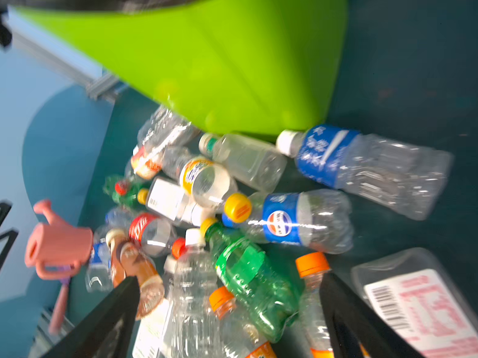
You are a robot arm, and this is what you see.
In this image, is the bottle located at (387, 170) less than 30 cm from the tips of the fingers? (yes/no)
yes
